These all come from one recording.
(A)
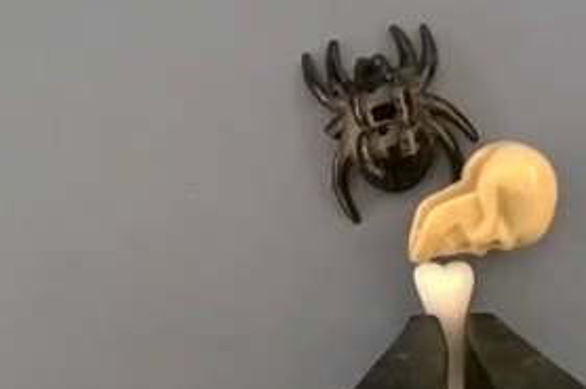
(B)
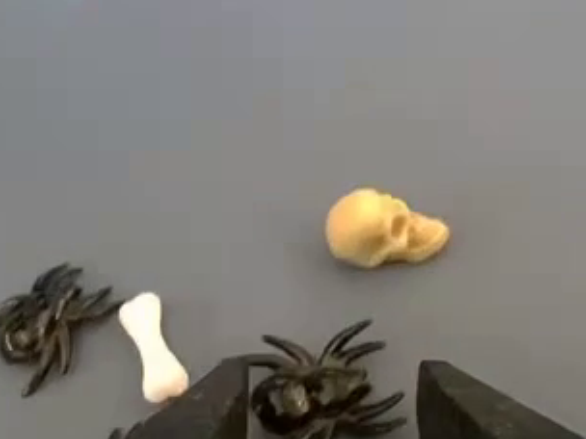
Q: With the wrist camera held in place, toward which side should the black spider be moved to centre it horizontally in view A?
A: left
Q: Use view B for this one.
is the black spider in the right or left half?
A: left
